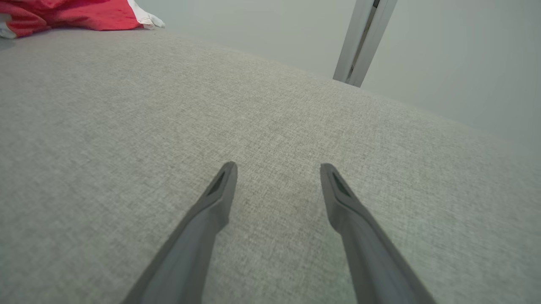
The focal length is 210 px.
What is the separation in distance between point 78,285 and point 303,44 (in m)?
0.596

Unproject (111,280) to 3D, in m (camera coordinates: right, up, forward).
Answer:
(-0.059, -0.048, 0.075)

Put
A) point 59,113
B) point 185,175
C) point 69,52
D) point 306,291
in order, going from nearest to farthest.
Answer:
1. point 306,291
2. point 185,175
3. point 59,113
4. point 69,52

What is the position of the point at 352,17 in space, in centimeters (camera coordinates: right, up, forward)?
(18.8, 30.3, 46.6)

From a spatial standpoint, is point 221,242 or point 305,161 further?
point 305,161

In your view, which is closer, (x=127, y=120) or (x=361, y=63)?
(x=127, y=120)

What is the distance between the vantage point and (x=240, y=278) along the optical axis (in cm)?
7.9

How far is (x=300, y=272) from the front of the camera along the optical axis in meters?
0.083

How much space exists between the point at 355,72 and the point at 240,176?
52.5 centimetres

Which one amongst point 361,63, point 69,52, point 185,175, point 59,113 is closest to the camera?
point 185,175

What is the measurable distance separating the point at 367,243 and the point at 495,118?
0.607 meters

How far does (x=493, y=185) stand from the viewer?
13.8 cm

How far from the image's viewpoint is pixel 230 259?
84mm

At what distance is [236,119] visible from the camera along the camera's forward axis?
0.155 m

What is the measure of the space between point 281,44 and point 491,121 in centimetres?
52.9

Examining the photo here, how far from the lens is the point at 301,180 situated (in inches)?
4.62

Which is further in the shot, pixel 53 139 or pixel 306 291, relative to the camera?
pixel 53 139

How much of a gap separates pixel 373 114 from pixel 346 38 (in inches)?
15.37

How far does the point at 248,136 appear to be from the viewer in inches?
5.55

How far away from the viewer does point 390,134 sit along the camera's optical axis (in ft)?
0.550

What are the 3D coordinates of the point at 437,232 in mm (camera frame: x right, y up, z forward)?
(85, -41, 103)

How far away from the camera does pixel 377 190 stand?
119 mm

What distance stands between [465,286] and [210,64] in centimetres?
26.4
